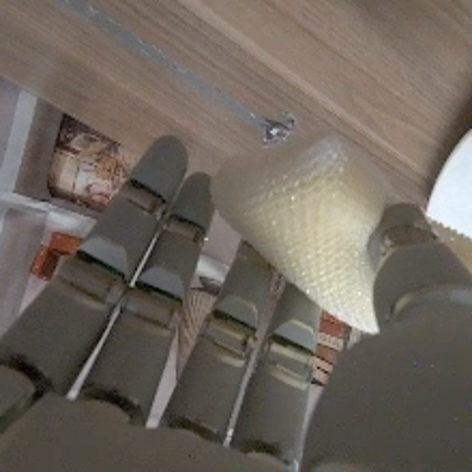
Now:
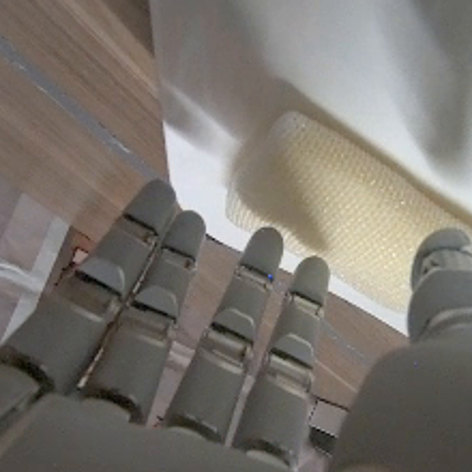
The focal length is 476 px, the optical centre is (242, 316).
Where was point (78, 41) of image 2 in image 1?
[350, 136]
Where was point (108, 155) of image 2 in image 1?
hidden
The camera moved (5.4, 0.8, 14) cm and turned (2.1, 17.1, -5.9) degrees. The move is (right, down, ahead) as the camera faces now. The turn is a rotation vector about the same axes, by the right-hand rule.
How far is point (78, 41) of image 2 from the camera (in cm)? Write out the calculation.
Same point in image 1: (350, 136)
Lens distortion: small, but non-square pixels can throw off triangulation
Estimated depth ~ 20.0 cm
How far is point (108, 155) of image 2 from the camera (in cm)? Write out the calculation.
Same point in image 1: hidden, so can't triangulate
Estimated depth ~ 29.5 cm
